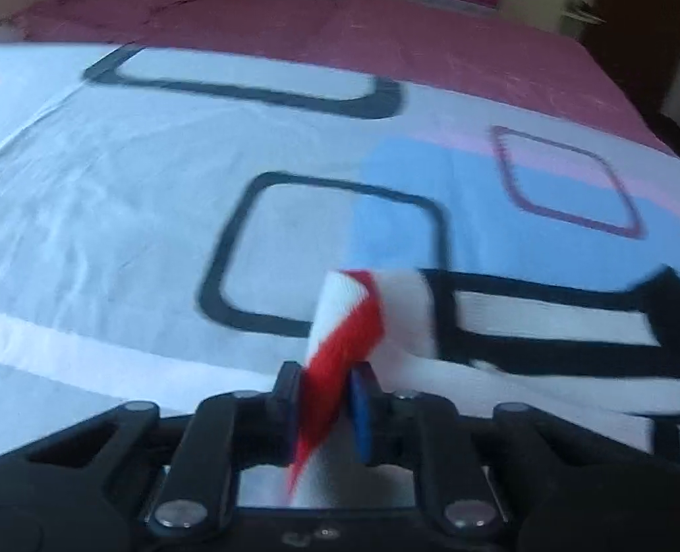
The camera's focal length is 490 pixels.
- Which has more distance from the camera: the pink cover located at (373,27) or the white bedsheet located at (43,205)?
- The pink cover.
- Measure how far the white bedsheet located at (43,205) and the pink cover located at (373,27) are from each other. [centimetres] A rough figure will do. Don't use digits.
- One hundred twenty-three centimetres.
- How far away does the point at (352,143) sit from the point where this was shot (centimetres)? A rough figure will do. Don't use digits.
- Twenty-nine centimetres.
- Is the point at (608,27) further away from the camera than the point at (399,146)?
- Yes.
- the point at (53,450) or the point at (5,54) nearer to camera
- The point at (53,450).
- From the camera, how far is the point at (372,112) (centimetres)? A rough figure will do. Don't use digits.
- Thirty-three centimetres.
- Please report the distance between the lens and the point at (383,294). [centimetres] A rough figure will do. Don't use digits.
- Eighteen centimetres.
